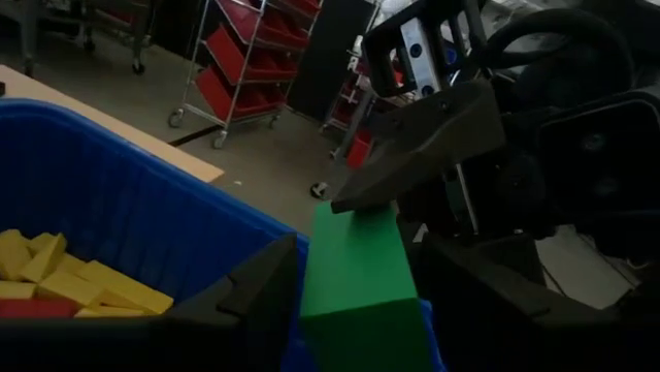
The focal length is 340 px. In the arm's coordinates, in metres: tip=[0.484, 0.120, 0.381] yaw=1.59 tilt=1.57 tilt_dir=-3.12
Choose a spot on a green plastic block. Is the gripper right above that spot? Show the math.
Green plastic block: pixel (355, 274)
Where the gripper would land: (363, 246)
Gap right in the image ≈ -0.002 m
Gap up in the image ≈ -0.013 m
Image right, in the arm's axes = (cos(yaw), sin(yaw)) = (cos(1.59), sin(1.59)) = (-0.019, 1.000)
Image up, in the arm's axes = (-sin(yaw), cos(yaw)) = (-1.000, -0.019)
Move = gap right × image right + gap up × image up = -0.002 × (-0.019, 1.000) + (-0.013) × (-1.000, -0.019) = (0.013, -0.002) m
Goal = tip + move = (0.484, 0.120) + (0.013, -0.002) = (0.497, 0.118) m
Distance to move = √(0.013² + (-0.002)²) = 0.013 m
Lined up (within 0.02 m)? 0.013 < 0.02, so yes
